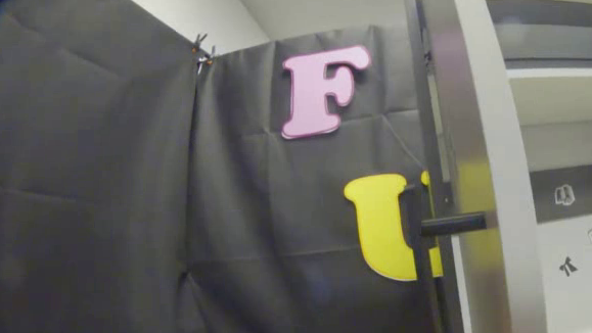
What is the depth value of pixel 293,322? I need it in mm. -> 848
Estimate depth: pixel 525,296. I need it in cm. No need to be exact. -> 8
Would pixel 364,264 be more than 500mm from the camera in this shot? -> yes
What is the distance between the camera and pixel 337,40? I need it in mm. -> 1054
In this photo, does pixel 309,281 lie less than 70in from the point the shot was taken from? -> yes
